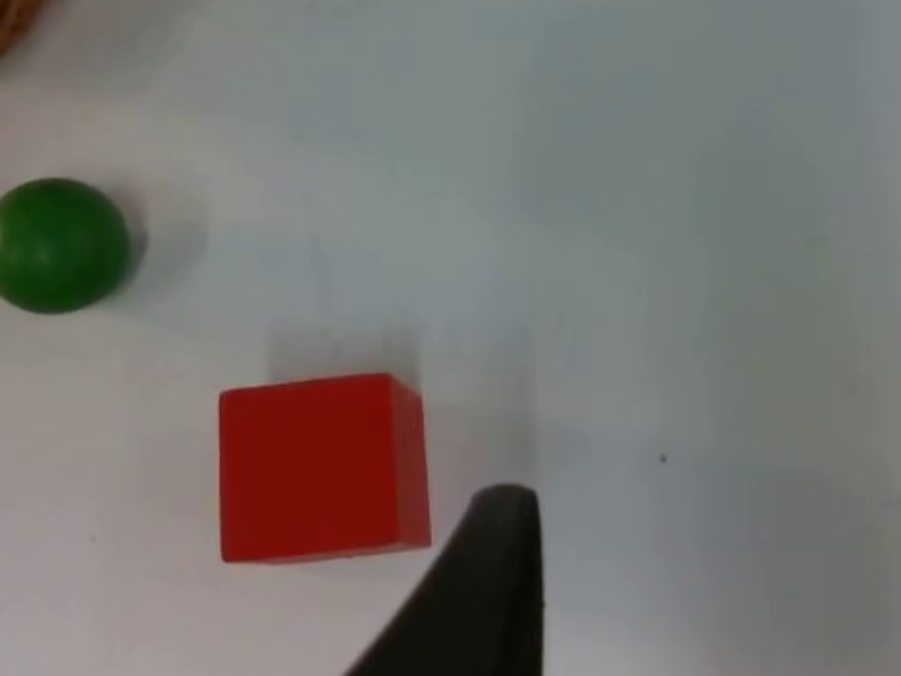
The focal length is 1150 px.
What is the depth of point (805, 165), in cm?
39.9
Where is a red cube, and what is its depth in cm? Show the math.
Pixel: (320, 457)
Edge pixels: (220, 474), (424, 460)
Span in pixels = √((424 - 220)² + (474 - 460)²) = 204 px
Actual span ≈ 6.2 cm
Depth = focal length · actual span / span in pixels = 1150 · 6.2 / 204 = 35.0 cm
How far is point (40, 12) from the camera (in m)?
0.43
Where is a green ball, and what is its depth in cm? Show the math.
Pixel: (55, 231)
Edge pixels: (58, 178), (58, 313)
Span in pixels = 313 - 178 = 135 px
Actual span ≈ 4.3 cm
Depth = focal length · actual span / span in pixels = 1150 · 4.3 / 135 = 36.6 cm
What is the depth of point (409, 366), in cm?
38.4
